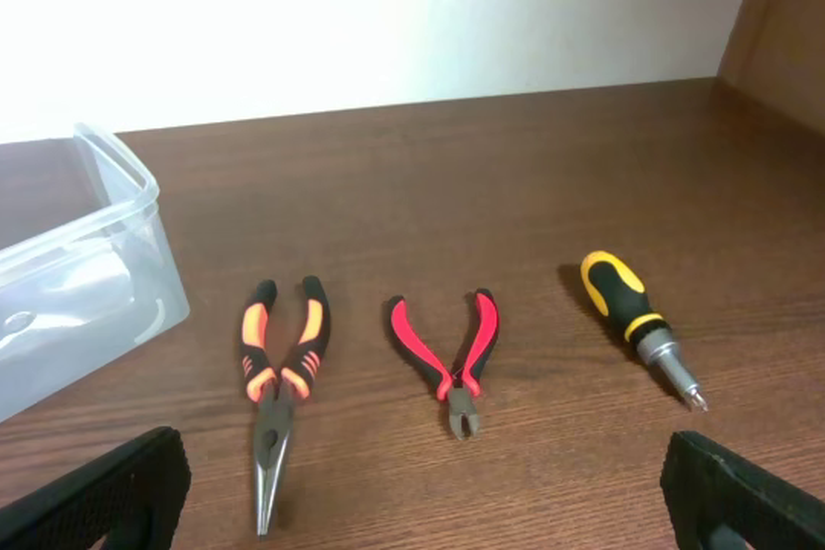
### Does the stubby yellow-black screwdriver measure wider than 0.012 metres across?
Yep

### Need the closer of the stubby yellow-black screwdriver and the container to the camera.
The container

### What length does the stubby yellow-black screwdriver have?
0.11 metres

